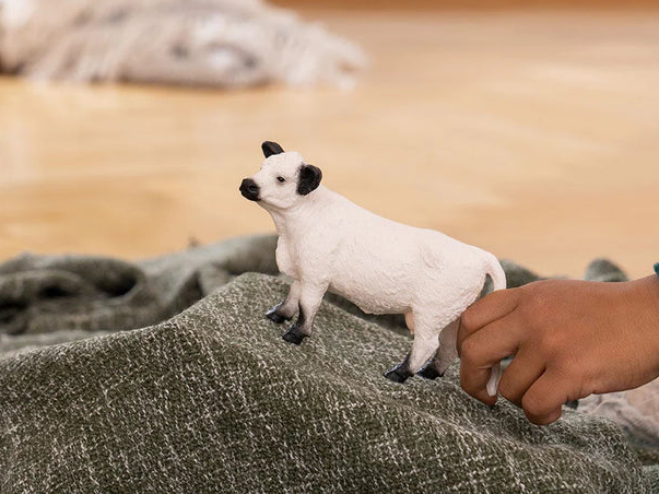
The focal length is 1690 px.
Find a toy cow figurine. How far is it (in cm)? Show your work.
Location: (366, 262)
Endpoints: (242, 184), (497, 367)
Size in the image = sqrt((497 - 242)^2 + (367 - 184)^2) = 314 px
Actual size: about 11.8 cm
Distance from the camera = focal length * actual size / size in the image = 1690 * 11.8 / 314 = 63.5 cm
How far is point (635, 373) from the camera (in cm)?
64.2
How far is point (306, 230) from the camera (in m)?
0.636
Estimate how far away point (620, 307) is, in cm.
64.3
